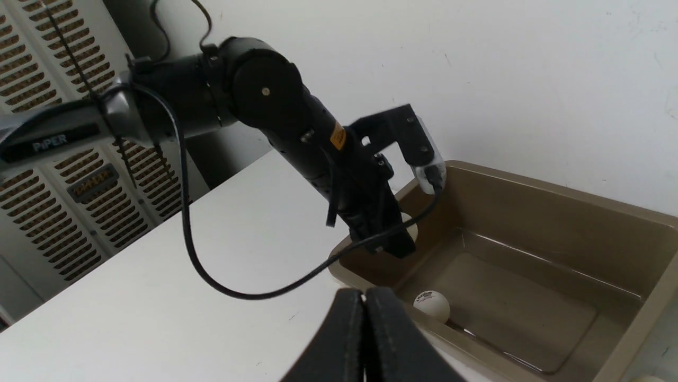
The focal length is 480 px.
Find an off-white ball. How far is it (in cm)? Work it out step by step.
Location: (431, 303)
Endpoints: (418, 295), (450, 313)
Span in the image = √((450 - 418)² + (313 - 295)²) = 37 px
Actual span ≈ 3.8 cm
Distance = focal length × actual span / span in the image = 480 × 3.8 / 37 = 49.3 cm
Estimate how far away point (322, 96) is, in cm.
77.6
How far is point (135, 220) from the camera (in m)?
1.283
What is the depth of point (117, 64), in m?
1.112
